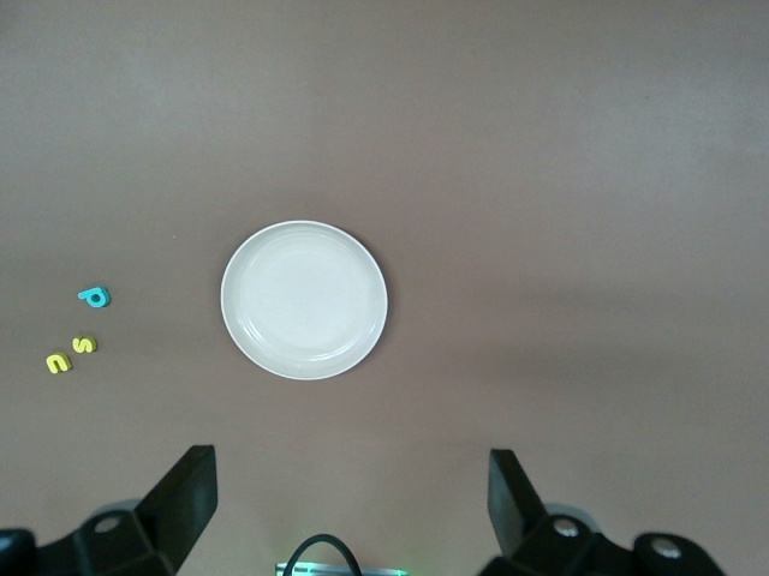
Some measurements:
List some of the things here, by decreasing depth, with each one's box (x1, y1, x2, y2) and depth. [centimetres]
1. yellow plastic letter: [46, 353, 71, 374], 59.5 cm
2. yellow plastic letter: [72, 337, 97, 354], 58.6 cm
3. white plate: [221, 221, 387, 380], 57.7 cm
4. blue plastic letter: [78, 286, 111, 308], 57.6 cm

